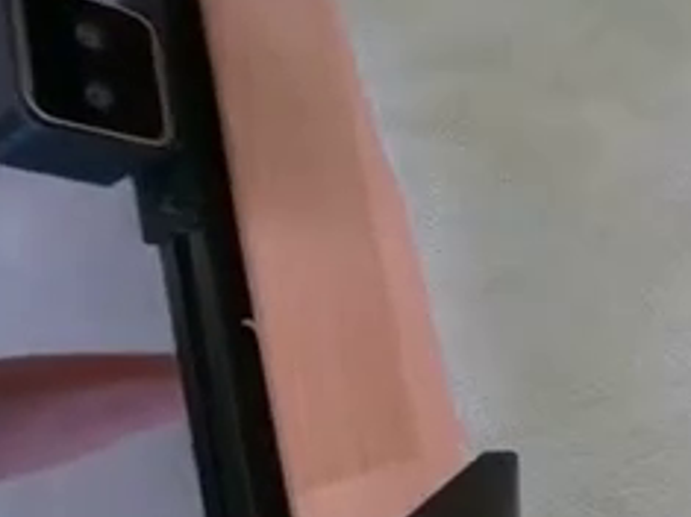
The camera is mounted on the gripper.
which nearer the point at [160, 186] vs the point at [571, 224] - the point at [571, 224]
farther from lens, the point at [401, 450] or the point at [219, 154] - the point at [219, 154]
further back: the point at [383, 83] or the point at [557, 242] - the point at [383, 83]
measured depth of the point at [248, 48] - 306 millimetres
